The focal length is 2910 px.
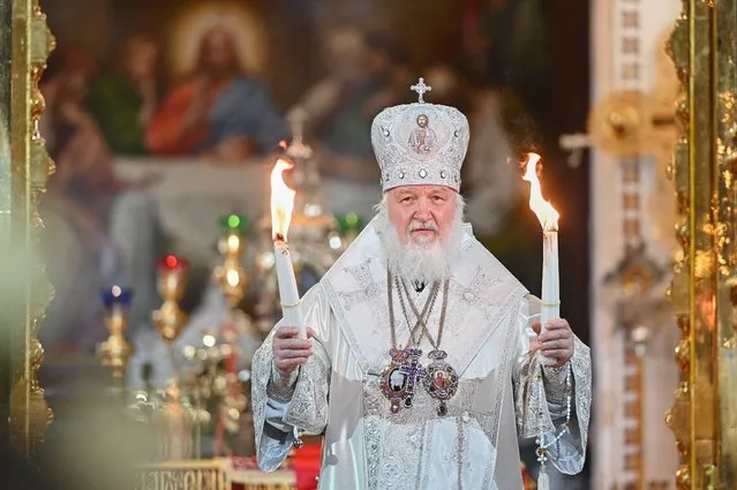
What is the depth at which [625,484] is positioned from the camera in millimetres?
19913

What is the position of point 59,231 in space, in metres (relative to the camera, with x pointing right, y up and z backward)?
(-2.42, 0.11, -22.79)

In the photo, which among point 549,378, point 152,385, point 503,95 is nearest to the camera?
point 549,378

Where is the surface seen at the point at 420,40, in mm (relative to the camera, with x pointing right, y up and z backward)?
(409, 1611, -22935)

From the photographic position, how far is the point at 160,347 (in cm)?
2015

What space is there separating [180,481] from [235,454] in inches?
70.1

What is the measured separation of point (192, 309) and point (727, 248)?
42.0 feet

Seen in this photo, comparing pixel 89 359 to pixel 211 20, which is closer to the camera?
pixel 89 359

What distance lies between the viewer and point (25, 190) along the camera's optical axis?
9742 millimetres

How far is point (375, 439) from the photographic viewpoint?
9.47m

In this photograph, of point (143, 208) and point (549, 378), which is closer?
point (549, 378)

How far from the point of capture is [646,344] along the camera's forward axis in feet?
65.5

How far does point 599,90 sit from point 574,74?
1.21 ft

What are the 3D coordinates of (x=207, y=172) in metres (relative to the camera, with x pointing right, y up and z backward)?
(-1.28, 0.58, -23.02)

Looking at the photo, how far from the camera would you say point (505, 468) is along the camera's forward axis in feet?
31.0

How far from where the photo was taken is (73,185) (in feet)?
75.1

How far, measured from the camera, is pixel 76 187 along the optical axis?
22.9m

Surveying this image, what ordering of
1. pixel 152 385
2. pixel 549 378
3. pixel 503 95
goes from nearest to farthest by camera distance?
pixel 549 378 → pixel 152 385 → pixel 503 95

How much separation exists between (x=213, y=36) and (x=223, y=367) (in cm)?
692

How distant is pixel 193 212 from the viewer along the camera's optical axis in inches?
904

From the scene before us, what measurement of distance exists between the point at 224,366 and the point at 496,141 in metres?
5.73

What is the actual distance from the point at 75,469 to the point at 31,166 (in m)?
2.65

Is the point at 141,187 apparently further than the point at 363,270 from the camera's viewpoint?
Yes
